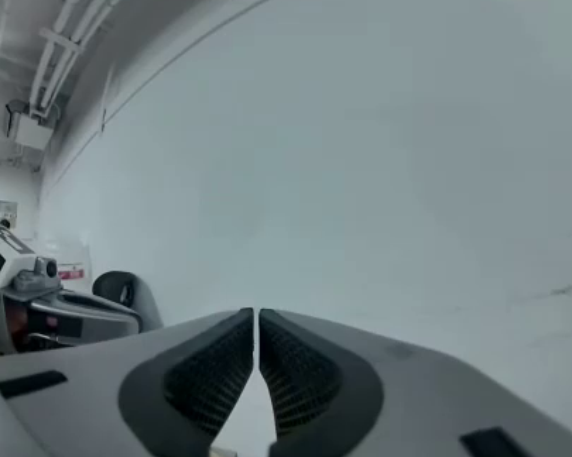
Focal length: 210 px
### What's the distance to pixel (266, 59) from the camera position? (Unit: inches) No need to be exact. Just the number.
22

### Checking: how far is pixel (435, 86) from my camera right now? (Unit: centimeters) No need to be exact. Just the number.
38

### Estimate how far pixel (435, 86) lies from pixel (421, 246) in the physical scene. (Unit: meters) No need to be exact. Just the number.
0.36

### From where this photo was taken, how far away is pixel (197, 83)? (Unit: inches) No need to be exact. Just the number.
27

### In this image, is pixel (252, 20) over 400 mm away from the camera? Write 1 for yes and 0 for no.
1

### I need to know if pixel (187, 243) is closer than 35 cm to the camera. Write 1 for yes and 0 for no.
0

